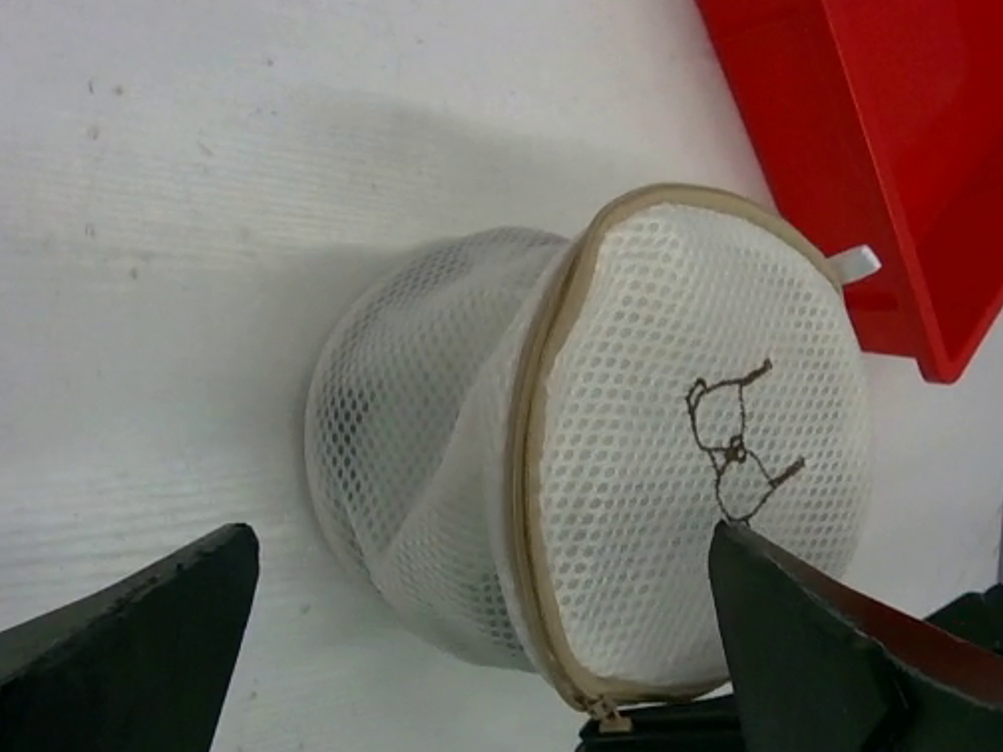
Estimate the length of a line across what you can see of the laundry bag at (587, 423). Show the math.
Physical span ≈ 13.6 cm
Edges: (582, 233), (596, 715)
Span in the image = √((596 - 582)² + (715 - 233)²) = 482 px
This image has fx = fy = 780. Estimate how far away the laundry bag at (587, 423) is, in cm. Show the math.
Depth = focal length · physical span / span in the image = 780 · 13.6 / 482 = 22.0 cm
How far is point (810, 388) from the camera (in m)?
0.252
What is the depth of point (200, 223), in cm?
26.5
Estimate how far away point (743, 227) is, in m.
0.236
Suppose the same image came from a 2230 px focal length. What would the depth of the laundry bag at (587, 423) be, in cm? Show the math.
Depth = focal length · physical span / span in the image = 2230 · 13.6 / 482 = 62.9 cm
